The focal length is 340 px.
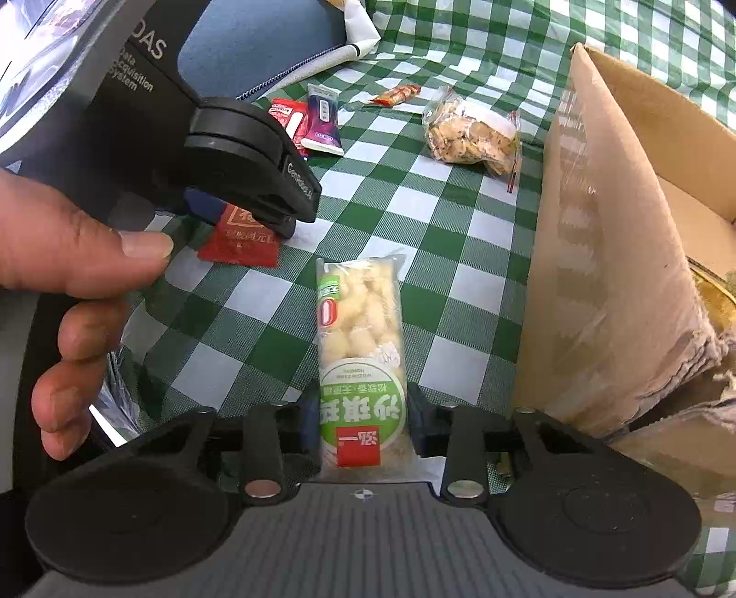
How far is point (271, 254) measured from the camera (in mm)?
216

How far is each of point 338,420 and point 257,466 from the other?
53 mm

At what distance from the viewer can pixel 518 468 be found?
71 millimetres

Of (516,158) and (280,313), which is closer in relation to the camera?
(280,313)

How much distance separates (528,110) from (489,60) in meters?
0.167

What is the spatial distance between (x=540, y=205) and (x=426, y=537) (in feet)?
0.876

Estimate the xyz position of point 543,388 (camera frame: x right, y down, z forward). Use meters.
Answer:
(0.073, 0.033, 0.124)

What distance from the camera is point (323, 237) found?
0.755ft

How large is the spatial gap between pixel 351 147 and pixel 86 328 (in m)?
0.271

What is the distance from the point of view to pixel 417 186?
0.861ft

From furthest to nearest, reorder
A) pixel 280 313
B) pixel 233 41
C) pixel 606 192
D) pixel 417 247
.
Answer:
pixel 233 41, pixel 417 247, pixel 280 313, pixel 606 192

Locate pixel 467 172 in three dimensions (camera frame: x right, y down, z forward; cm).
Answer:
(9.1, -11.9, 27.8)

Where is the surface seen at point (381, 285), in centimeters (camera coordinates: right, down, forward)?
(0.8, -0.9, 14.5)

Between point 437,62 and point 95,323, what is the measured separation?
0.520 m

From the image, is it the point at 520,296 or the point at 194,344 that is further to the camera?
the point at 520,296

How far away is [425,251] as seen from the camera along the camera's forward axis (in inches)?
8.85

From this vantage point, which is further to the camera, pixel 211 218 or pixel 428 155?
pixel 428 155

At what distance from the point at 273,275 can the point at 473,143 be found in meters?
0.202

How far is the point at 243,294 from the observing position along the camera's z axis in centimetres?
20.3

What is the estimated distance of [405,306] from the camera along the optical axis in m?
0.201

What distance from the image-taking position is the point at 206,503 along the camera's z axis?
5.0 cm

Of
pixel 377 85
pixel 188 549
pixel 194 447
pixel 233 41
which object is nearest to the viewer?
pixel 188 549

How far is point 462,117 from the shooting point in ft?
0.851
